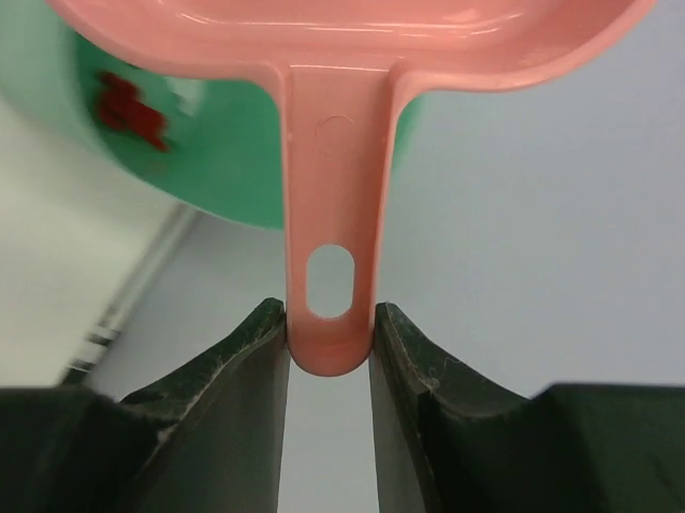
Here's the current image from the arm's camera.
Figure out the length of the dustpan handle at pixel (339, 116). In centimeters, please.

8.3 cm

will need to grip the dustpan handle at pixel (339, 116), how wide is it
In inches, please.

1.0 in

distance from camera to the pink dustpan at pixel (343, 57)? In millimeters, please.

111 mm

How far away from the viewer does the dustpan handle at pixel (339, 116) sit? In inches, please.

4.4 in

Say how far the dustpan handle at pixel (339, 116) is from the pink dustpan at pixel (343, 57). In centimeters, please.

1.4 cm

